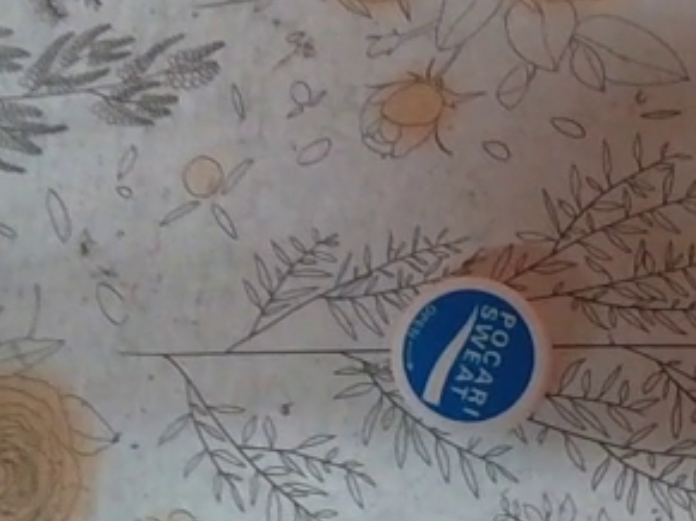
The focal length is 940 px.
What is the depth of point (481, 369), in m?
0.171
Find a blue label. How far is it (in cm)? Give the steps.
Position in the image: (469, 350)
Edge pixels: (422, 308), (515, 401)
Size in the image = sqrt((515 - 422)^2 + (401 - 308)^2) = 132 px
Physical size: about 2.4 cm
Depth = focal length * physical size / size in the image = 940 * 2.4 / 132 = 17.1 cm
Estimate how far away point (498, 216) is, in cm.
19.3
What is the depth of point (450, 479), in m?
0.182
